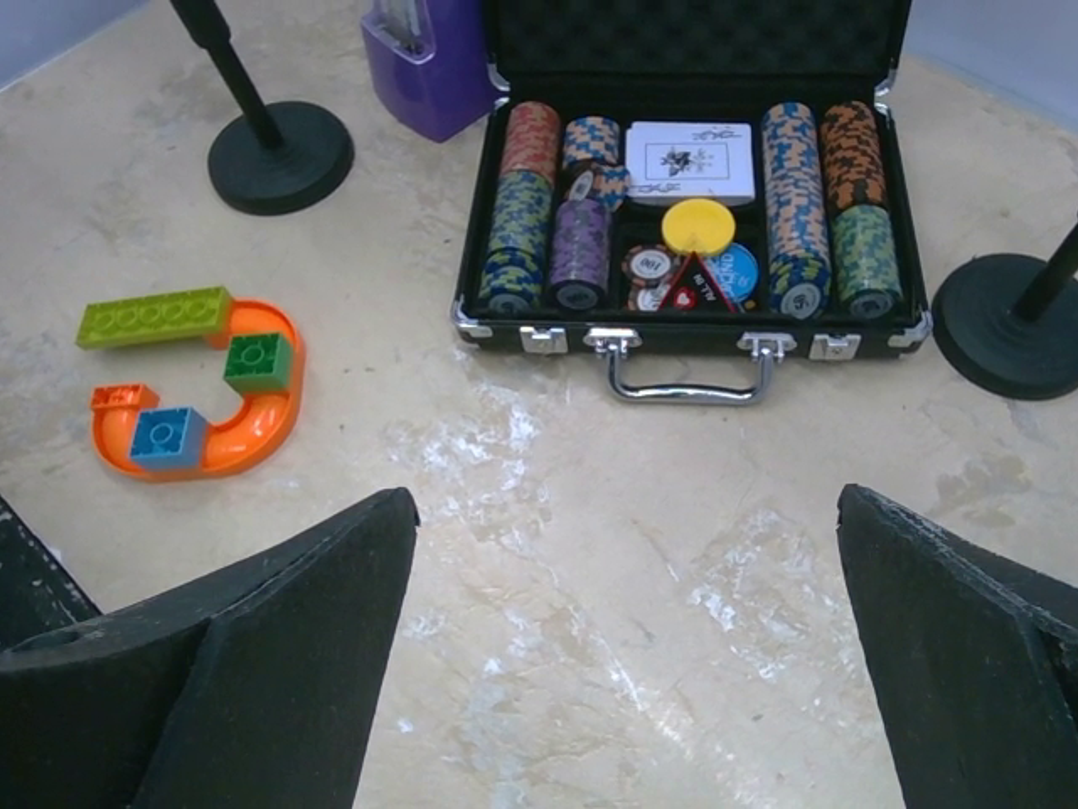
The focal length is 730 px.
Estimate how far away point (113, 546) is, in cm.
43.4
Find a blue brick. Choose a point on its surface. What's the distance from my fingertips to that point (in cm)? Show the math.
Where the fingertips would meet: pixel (620, 544), depth ≈ 14.8 cm
Blue brick: pixel (167, 445), depth ≈ 42.6 cm
Forward = object depth - fingertip depth = 42.6 - 14.8 = 27.8 cm
Right of the fingertips ≈ -27.0 cm
Down from the fingertips ≈ -0.8 cm
Straight-line distance = √(forward² + right² + down²) = √(27.8² + (-27.0)² + (-0.8)²) = 38.8 cm
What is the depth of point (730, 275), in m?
0.492
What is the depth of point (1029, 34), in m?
0.573
